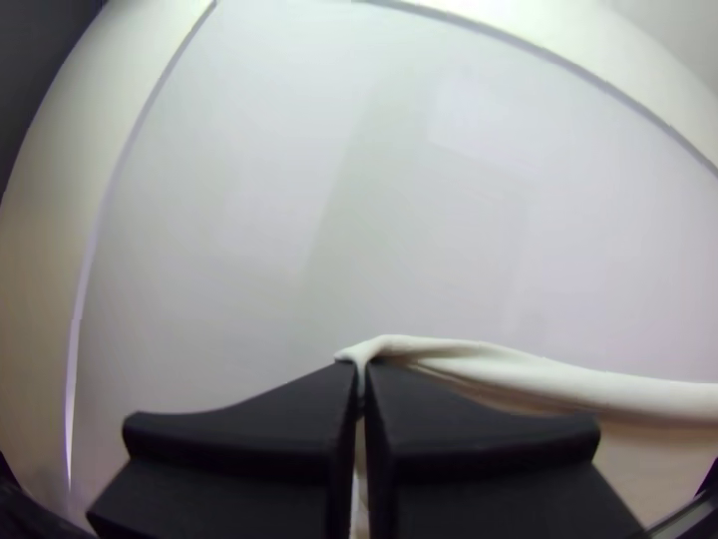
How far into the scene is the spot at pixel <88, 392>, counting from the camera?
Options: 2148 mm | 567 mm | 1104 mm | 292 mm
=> 567 mm
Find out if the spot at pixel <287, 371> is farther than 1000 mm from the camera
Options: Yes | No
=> No
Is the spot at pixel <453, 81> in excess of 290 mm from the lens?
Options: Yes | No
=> Yes
